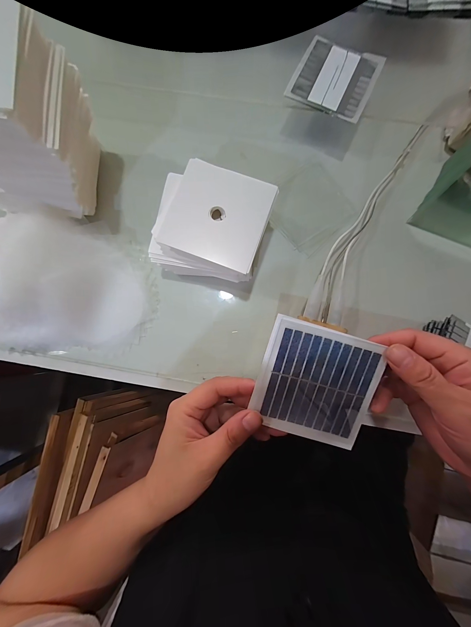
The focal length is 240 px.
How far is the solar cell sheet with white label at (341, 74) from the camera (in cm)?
27.8
